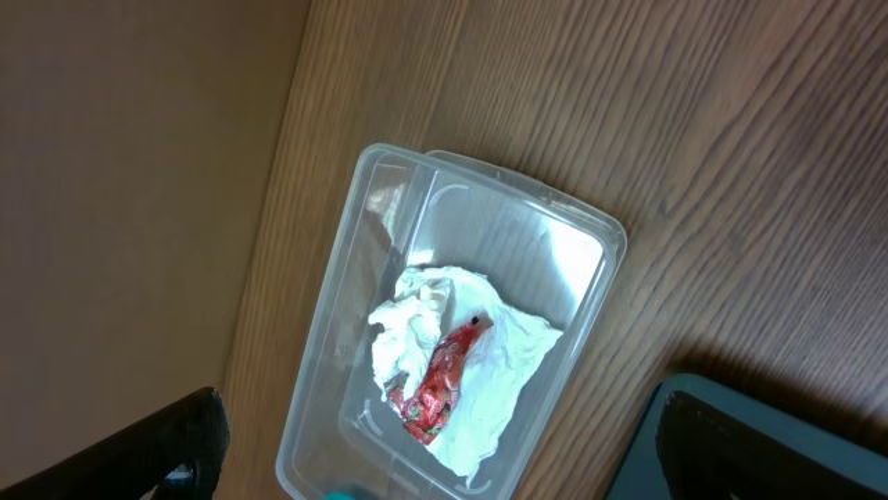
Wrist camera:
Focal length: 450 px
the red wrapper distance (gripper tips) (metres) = 0.334
